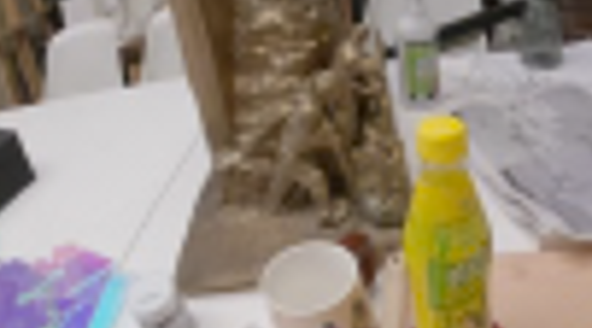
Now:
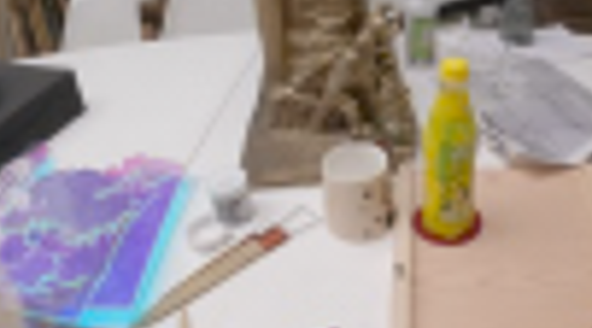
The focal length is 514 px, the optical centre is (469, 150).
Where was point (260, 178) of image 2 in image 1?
[201, 283]
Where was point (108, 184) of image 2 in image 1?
[31, 285]
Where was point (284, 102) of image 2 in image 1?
[231, 173]
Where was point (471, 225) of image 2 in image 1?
out of view
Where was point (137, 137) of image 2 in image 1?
[79, 215]
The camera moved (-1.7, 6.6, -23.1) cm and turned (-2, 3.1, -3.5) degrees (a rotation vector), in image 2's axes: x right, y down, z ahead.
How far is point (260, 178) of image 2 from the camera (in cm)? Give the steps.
In image 1: (201, 283)
Lens distortion: too large to triangulate
Estimated depth ≈ 69.2 cm
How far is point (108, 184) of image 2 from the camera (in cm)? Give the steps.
In image 1: (31, 285)
Lens distortion: too large to triangulate
Estimated depth ≈ 63.3 cm
